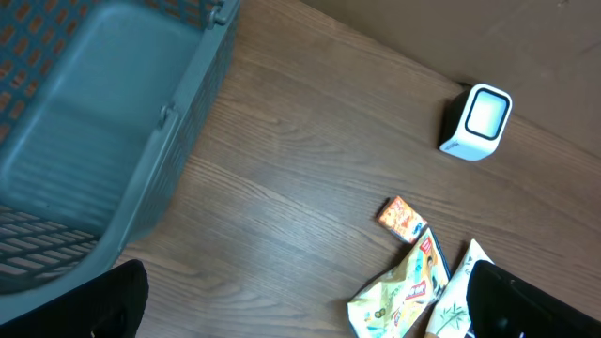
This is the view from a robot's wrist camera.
Q1. With depth held fixed, what translation aligns the gripper with the wipes packet seen at 400,291? [cm]
A1. right by 15.5 and down by 31.2

Q2. How far ahead of the fingertips is the wipes packet seen at 400,291, measured along the gripper's pointing direction? [cm]
A2. 27.6

